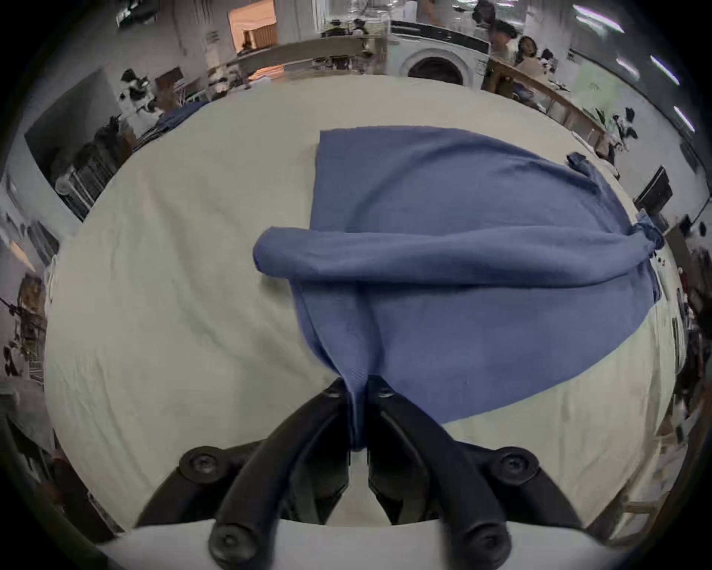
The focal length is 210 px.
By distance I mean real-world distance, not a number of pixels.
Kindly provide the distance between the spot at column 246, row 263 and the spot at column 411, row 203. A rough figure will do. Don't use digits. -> fifteen centimetres
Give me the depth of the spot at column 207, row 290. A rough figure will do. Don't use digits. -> thirteen centimetres
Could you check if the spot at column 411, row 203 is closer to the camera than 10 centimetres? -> no
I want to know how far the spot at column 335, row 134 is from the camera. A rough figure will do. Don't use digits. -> twenty centimetres
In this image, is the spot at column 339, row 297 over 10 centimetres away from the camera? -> yes
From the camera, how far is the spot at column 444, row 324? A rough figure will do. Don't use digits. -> sixteen centimetres
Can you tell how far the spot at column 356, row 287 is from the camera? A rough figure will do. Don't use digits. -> fifteen centimetres
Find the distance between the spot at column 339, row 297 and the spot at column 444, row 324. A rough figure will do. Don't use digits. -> eight centimetres
